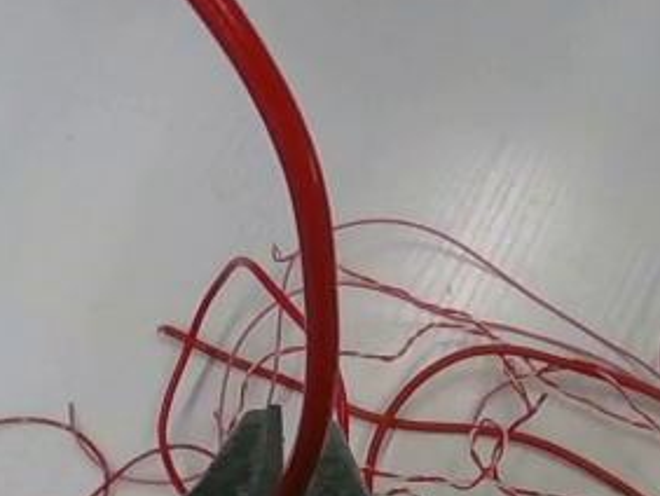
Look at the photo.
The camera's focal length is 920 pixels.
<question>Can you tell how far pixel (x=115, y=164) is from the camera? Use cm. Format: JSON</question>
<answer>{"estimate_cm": 34.0}</answer>
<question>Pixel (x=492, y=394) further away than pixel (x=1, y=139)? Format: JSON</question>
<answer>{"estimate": false}</answer>
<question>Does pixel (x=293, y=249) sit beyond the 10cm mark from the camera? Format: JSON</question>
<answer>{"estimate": true}</answer>
